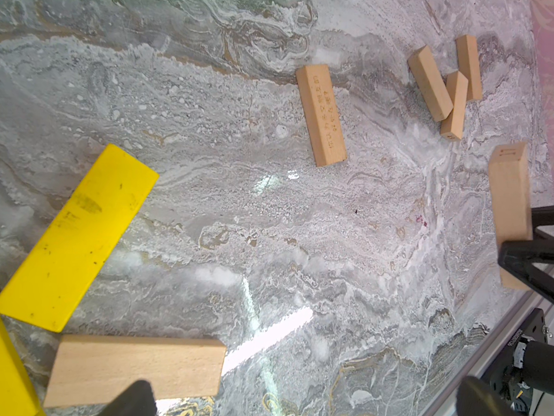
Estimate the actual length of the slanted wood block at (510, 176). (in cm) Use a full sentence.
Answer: Measured along its longest side, the slanted wood block at (510, 176) is about 4.8 centimetres.
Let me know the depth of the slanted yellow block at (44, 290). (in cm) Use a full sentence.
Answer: From the viewpoint of this photo, the slanted yellow block at (44, 290) is 15.1 centimetres away.
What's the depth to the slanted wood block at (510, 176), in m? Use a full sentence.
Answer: The distance from the camera to the slanted wood block at (510, 176) is 0.159 metres.
